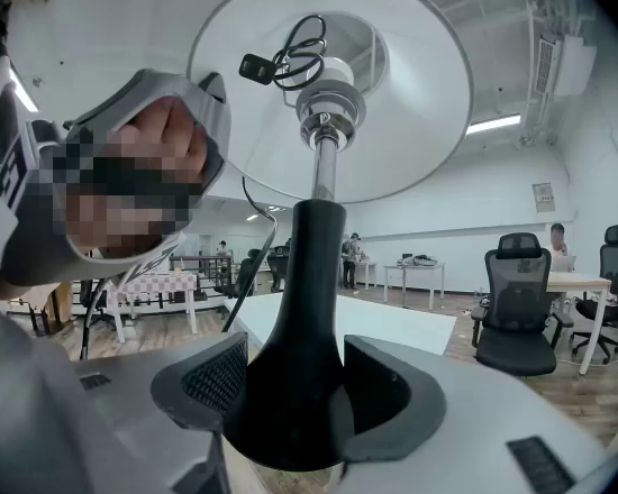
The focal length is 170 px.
- Guess how far the spot at x=392, y=240 is from the lens. Reply in plain English.
- I'd say 4.28 metres.
- I want to know how far the spot at x=441, y=228 is from the camera. Reply in plain English.
- Maybe 3.44 metres.
- Quick check: how far is the spot at x=372, y=240 from the spot at x=403, y=222? Reply in plain English.
- Roughly 0.98 metres.
